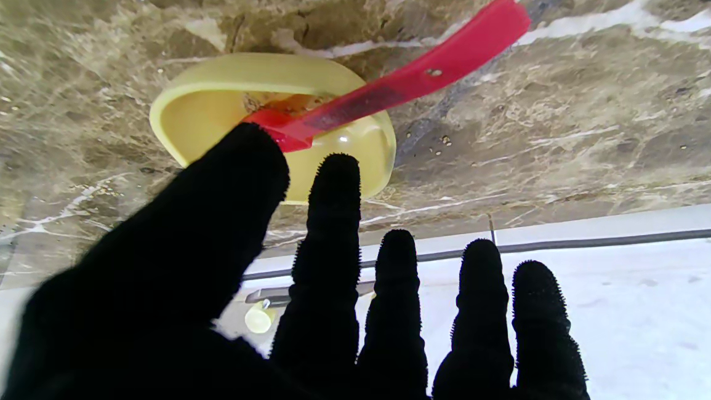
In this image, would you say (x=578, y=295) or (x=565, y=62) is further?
(x=578, y=295)

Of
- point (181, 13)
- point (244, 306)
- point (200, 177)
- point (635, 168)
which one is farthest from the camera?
point (244, 306)

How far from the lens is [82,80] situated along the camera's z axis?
16.6 cm

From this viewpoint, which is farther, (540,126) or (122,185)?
(122,185)

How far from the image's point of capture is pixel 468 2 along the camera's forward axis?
0.415ft

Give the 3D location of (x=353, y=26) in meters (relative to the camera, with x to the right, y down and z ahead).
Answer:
(-0.001, -0.070, 0.137)

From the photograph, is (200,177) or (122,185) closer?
(200,177)

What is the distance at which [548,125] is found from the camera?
7.65 inches

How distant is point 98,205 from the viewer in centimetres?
29.8

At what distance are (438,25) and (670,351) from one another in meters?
0.264

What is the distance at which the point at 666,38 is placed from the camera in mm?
136

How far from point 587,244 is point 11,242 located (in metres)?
0.583

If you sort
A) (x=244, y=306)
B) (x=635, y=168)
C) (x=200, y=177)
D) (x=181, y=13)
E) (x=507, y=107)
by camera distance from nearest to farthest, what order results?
(x=200, y=177) → (x=181, y=13) → (x=507, y=107) → (x=635, y=168) → (x=244, y=306)

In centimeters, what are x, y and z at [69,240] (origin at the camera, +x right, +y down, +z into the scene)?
(-30.9, 4.5, 37.9)

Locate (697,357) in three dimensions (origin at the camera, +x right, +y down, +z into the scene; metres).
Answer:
(0.227, 0.105, 0.206)

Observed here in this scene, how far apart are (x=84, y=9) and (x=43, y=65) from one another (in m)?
0.048

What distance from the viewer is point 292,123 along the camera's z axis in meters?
0.149

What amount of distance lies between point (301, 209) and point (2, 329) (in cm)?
67.7

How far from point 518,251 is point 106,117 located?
324 mm

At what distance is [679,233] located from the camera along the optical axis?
25.0cm

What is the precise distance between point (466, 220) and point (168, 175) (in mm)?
265

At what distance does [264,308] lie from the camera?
0.399 meters

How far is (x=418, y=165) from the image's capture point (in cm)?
24.1
